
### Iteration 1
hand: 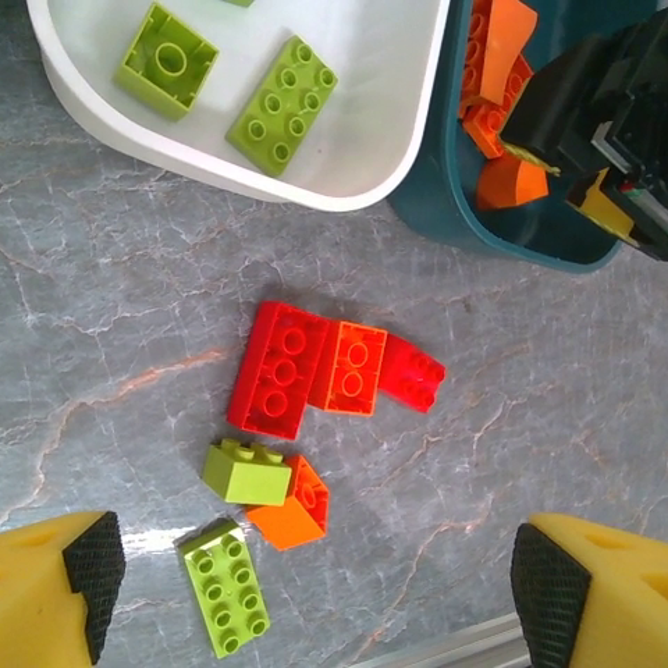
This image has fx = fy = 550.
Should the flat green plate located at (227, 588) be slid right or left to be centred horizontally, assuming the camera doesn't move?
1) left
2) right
2
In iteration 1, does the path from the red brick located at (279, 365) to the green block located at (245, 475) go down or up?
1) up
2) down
2

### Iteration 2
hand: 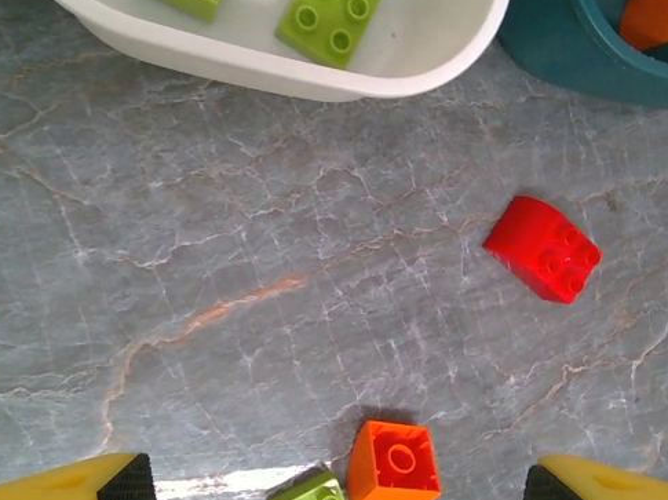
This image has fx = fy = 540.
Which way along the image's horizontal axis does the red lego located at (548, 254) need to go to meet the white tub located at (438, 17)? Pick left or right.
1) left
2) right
1
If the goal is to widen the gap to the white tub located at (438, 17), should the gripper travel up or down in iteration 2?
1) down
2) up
1
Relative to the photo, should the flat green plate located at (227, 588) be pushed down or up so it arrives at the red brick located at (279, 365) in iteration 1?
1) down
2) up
2
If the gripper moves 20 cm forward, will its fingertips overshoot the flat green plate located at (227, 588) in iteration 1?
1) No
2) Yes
2
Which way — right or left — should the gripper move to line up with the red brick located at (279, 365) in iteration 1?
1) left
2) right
1
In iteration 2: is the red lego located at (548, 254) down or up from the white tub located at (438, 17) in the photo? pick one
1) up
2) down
2
